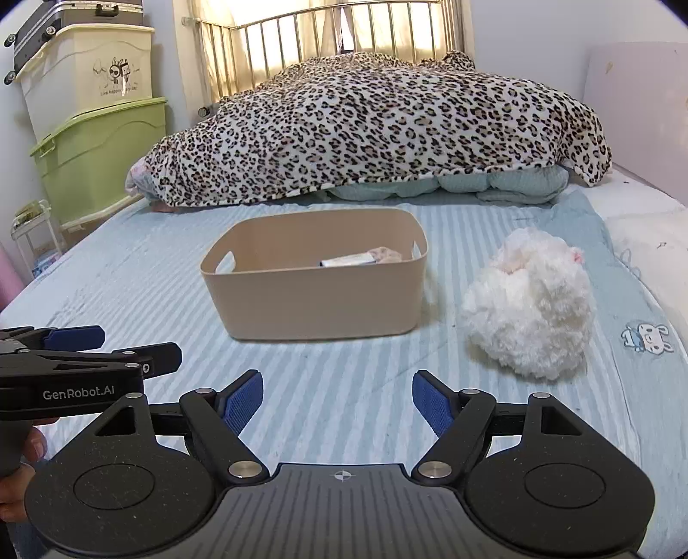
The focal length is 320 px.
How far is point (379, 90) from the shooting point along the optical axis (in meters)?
0.708

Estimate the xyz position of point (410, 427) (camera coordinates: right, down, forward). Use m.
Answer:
(0.067, 0.129, 0.303)

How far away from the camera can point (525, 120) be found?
1.998ft

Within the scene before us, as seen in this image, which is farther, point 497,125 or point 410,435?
point 497,125

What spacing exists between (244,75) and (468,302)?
2.205 meters

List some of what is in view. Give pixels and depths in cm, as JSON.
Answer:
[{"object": "metal headboard", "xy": [336, 30], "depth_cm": 150.0}]

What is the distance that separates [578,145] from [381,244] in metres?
0.663

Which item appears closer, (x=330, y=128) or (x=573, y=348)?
(x=573, y=348)

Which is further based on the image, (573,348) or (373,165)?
(373,165)

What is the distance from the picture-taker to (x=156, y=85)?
1211mm

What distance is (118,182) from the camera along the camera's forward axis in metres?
1.074

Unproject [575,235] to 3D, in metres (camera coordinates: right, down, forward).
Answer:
(0.524, -0.147, 0.579)

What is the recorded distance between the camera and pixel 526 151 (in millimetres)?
639

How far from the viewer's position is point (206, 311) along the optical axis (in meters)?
0.495

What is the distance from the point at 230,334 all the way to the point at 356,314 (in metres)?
0.185

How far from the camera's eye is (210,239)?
740mm

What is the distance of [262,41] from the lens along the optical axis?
5.141 feet

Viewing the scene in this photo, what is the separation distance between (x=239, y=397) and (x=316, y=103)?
2.754 feet
